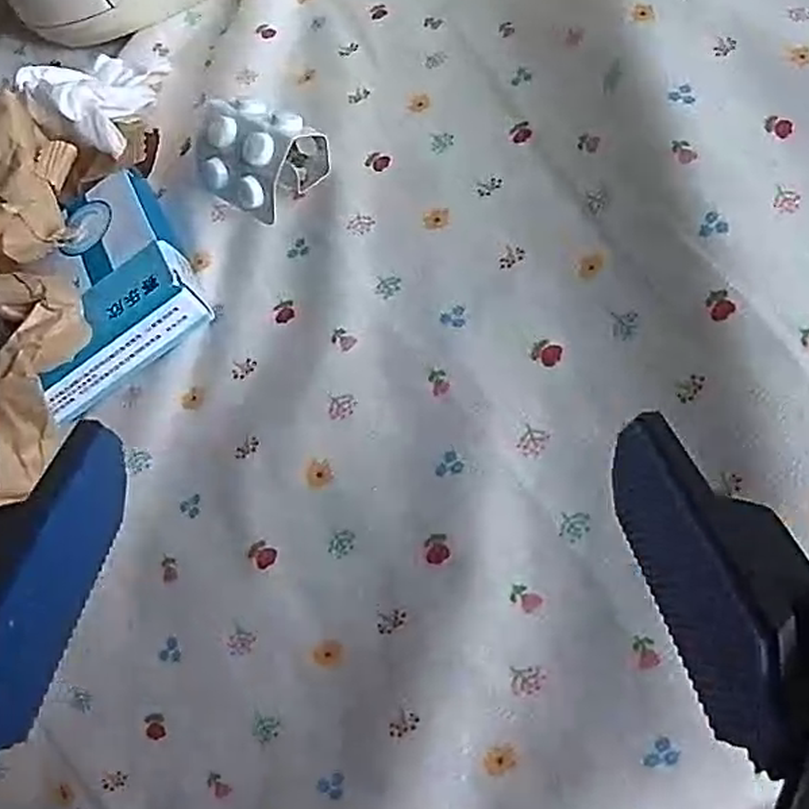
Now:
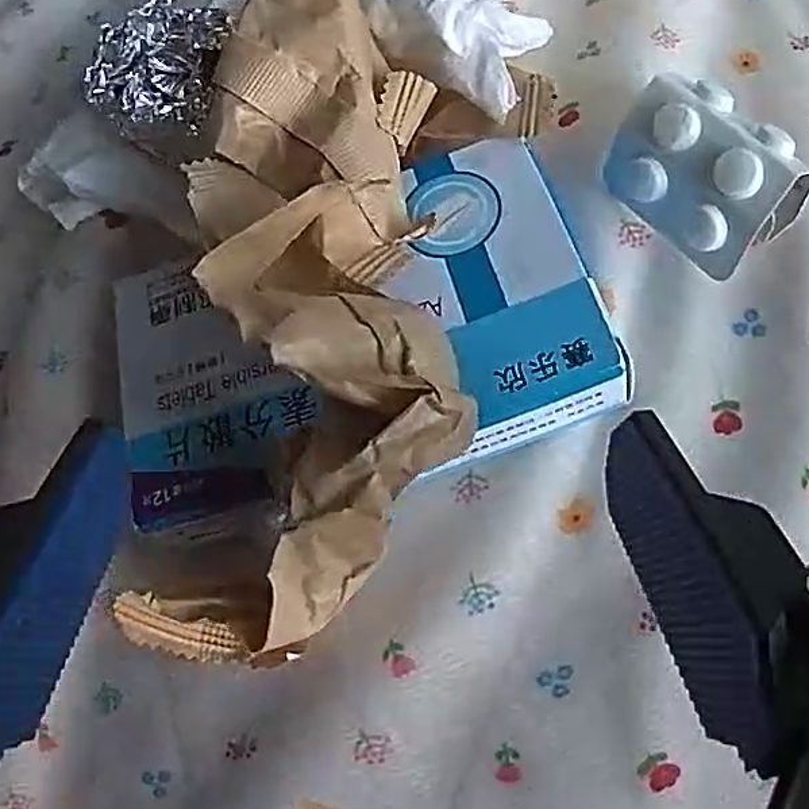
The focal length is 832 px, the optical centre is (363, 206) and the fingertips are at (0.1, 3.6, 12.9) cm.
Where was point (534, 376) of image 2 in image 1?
[127, 304]
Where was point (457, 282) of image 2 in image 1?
[86, 264]
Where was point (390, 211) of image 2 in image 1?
[47, 223]
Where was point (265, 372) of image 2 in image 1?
out of view
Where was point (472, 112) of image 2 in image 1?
[107, 159]
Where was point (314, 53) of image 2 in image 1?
out of view
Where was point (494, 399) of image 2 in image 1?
[106, 324]
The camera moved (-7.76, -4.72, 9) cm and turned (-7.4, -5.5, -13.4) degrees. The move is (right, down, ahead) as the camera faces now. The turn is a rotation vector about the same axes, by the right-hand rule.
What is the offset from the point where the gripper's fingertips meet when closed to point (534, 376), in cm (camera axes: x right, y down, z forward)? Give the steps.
In image 1: (127, 304)
Lens distortion: small
Corrected for the turn = (127, 304) rotated by (7.4, 5.5, 13.4) degrees = (208, 149)
Shift in x = 208 − 534 = -326 px
Pixels from centre = 208 − 363 = -155 px
Depth = (focal length × move right − pixels from centre × move ahead) ÷ shift = (832 × (-7.76) − (-155) × 9) ÷ (-326) = (-6456.32 − (-1395)) ÷ (-326) = -5061.32 ÷ (-326) = 15.5 cm
Right of the camera = (x − centre x) × depth ÷ focal length = (534 − 363) × 15.5 ÷ 832 = 3.2 cm
Down from the camera = (y − centre y) × depth ÷ focal length = (376 − 206) × 15.5 ÷ 832 = 3.2 cm
Offset = (right, down, depth) − fingertips = (3.2, 3.2, 15.5) − (0.1, 3.6, 12.9) = (3.1, -0.4, 2.6) cm
Between the fingers? no
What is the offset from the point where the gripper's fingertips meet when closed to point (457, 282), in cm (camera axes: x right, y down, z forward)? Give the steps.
In image 1: (86, 264)
Lens distortion: small
Corrected for the turn = (86, 264) rotated by (7.4, 5.5, 13.4) degrees = (177, 102)
Shift in x = 177 − 457 = -280 px
Pixels from centre = 177 − 363 = -186 px
Depth = (focal length × move right − pixels from centre × move ahead) ÷ shift = (832 × (-7.76) − (-186) × 9) ÷ (-280) = (-6456.32 − (-1674)) ÷ (-280) = -4782.32 ÷ (-280) = 17.1 cm
Right of the camera = (x − centre x) × depth ÷ focal length = (457 − 363) × 17.1 ÷ 832 = 1.9 cm
Down from the camera = (y − centre y) × depth ÷ focal length = (282 − 206) × 17.1 ÷ 832 = 1.6 cm
Offset = (right, down, depth) − fingertips = (1.9, 1.6, 17.1) − (0.1, 3.6, 12.9) = (1.8, -2.0, 4.2) cm
Between the fingers? no
